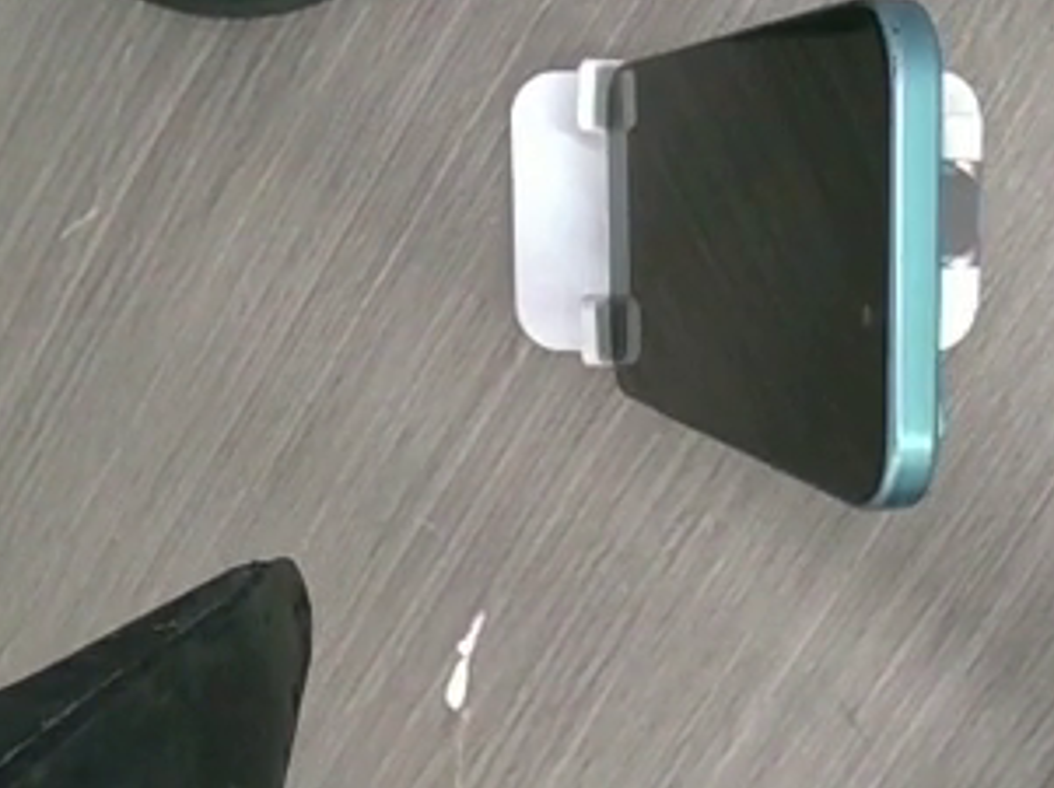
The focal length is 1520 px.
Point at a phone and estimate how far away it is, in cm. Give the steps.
Location: (782, 243)
Edge pixels: (773, 26), (773, 464)
Size in pixels = 464 − 26 = 438 px
True size ≈ 6.9 cm
Distance from the camera = focal length × true size / size in pixels = 1520 × 6.9 / 438 = 23.9 cm
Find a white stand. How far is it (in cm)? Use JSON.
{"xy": [548, 215], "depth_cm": 36.1}
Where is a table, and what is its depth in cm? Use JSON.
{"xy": [306, 415], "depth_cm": 38.1}
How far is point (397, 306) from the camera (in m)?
0.38
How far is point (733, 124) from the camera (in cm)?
25.9
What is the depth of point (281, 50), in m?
0.37
